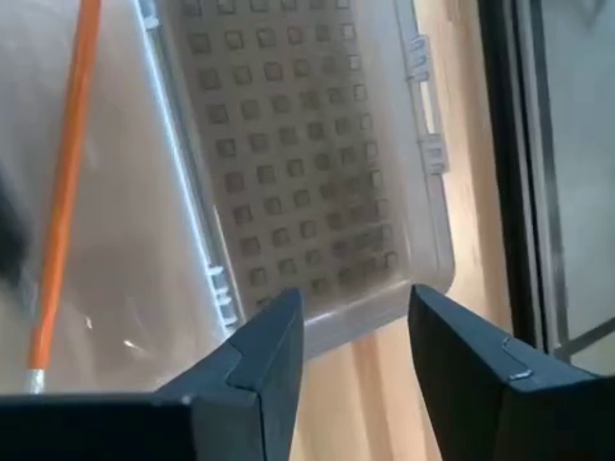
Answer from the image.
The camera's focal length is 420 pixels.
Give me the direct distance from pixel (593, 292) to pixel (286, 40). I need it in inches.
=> approx. 85.2 inches
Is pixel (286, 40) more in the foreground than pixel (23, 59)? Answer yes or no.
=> no
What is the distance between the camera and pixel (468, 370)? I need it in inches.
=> approx. 2.8 inches
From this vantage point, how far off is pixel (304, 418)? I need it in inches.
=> approx. 9.8 inches
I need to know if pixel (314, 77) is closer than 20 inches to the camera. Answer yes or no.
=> yes
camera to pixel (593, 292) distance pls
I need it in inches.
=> approx. 74.2 inches
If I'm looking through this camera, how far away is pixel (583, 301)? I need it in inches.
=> approx. 72.9 inches
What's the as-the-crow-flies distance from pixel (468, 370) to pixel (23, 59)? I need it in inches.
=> approx. 7.9 inches
